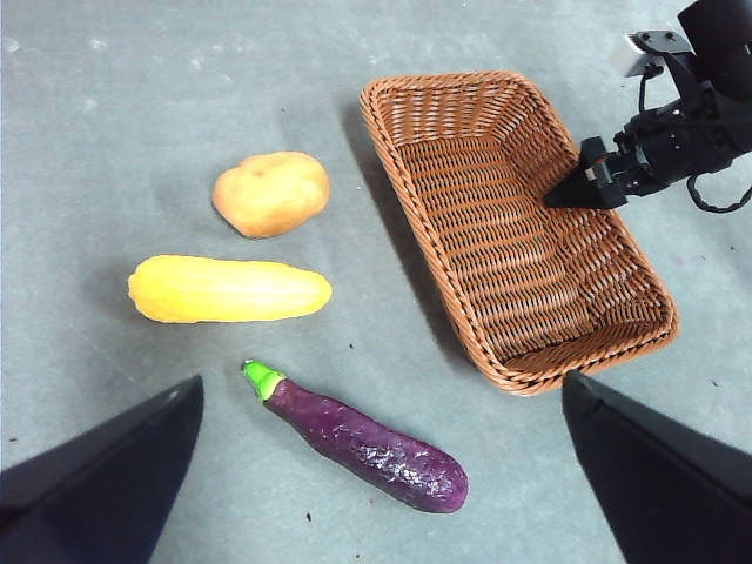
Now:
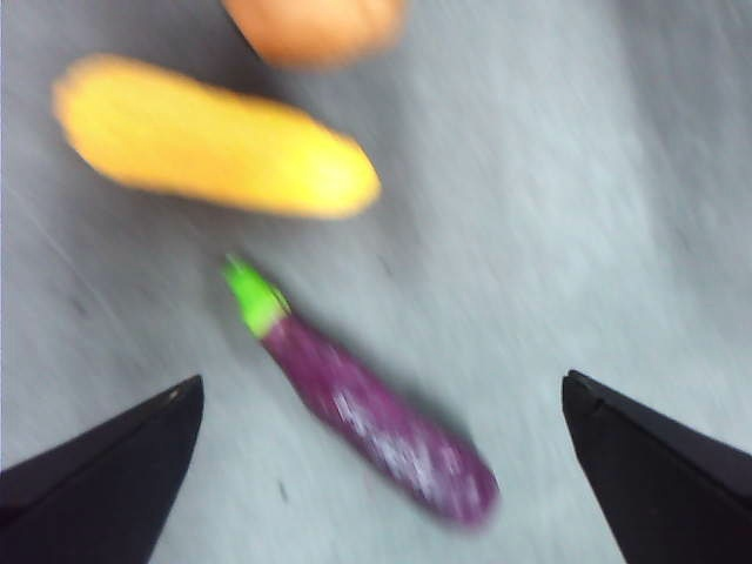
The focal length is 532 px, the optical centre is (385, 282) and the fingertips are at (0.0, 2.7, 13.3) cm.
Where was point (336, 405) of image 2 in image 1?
[335, 436]
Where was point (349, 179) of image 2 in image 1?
[314, 291]
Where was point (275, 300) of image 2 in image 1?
[278, 375]
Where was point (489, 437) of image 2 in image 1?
[454, 447]
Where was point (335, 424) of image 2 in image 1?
[337, 451]
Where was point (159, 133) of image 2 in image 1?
[192, 288]
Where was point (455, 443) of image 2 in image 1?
[428, 449]
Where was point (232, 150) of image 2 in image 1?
[239, 288]
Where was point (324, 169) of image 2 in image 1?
[297, 288]
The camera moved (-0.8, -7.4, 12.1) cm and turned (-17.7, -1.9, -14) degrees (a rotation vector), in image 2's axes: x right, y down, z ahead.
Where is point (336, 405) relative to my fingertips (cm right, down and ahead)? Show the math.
In image 1: (335, 436)
Lens distortion: small
With the camera's turn undone = (335, 436) rotated by (17.7, 1.9, 14) degrees = (339, 255)
Shift in y = 255 − 405 = -150 px
Pixels from centre = 255 − 282 = -27 px
Depth = (focal length × move down − pixels from centre × move ahead) ÷ shift = (532 × (-7.4) − (-27) × 12.1) ÷ (-150) = (-3936.8 − (-326.7)) ÷ (-150) = -3610.1 ÷ (-150) = 24.1 cm
Right of the camera = (x − centre x) × depth ÷ focal length = (336 − 385) × 24.1 ÷ 532 = -2.2 cm
Down from the camera = (y − centre y) × depth ÷ focal length = (405 − 282) × 24.1 ÷ 532 = 5.6 cm
Offset = (right, down, depth) − fingertips = (-2.2, 5.6, 24.1) − (0.0, 2.7, 13.3) = (-2.2, 2.9, 10.8) cm
Is that point where the fingertips would close? no
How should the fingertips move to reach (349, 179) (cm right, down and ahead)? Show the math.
In image 1: (314, 291)
Lens distortion: small
With the camera's turn undone = (314, 291) rotated by (17.7, 1.9, 14) degrees = (350, 108)
Shift in y = 108 − 179 = -71 px
Pixels from centre = 108 − 282 = -174 px
Depth = (focal length × move down − pixels from centre × move ahead) ÷ shift = (532 × (-7.4) − (-174) × 12.1) ÷ (-71) = (-3936.8 − (-2105.4)) ÷ (-71) = -1831.4 ÷ (-71) = 25.8 cm
Right of the camera = (x − centre x) × depth ÷ focal length = (349 − 385) × 25.8 ÷ 532 = -1.7 cm
Down from the camera = (y − centre y) × depth ÷ focal length = (179 − 282) × 25.8 ÷ 532 = -5.0 cm
Offset = (right, down, depth) − fingertips = (-1.7, -5.0, 25.8) − (0.0, 2.7, 13.3) = (-1.7, -7.7, 12.5) cm
Is that point where the fingertips would close? no
